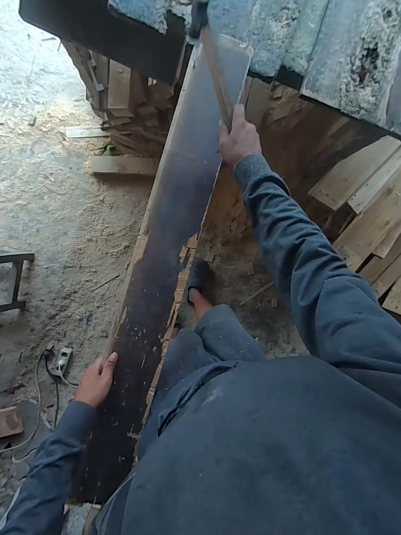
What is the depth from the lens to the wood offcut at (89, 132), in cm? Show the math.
Opposite edges: (64, 134), (109, 133)
True size across the view ≈ 26.0 cm
Size in pixels = √((109 - 64)² + (134 - 133)²) = 45 px
Focal length ≈ 230 px
Depth = focal length × true size / size in pixels = 230 × 26.0 / 45 = 132.9 cm
